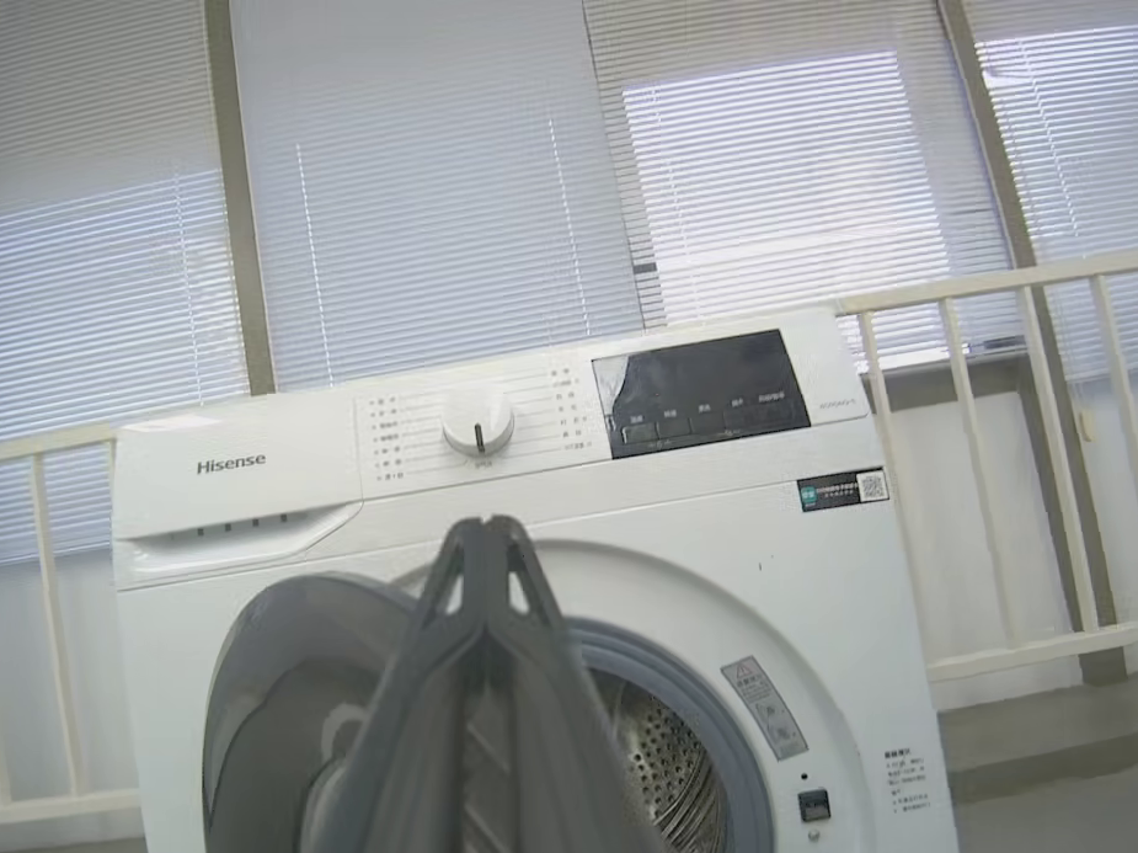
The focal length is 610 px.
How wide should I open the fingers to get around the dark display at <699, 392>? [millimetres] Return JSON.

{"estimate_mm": 79}

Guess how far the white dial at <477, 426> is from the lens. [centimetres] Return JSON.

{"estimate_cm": 44.0}

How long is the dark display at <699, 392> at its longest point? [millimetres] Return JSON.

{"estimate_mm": 143}

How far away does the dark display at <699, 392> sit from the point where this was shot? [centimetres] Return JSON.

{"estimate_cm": 45.3}

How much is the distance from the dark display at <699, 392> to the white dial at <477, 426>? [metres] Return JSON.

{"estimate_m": 0.166}

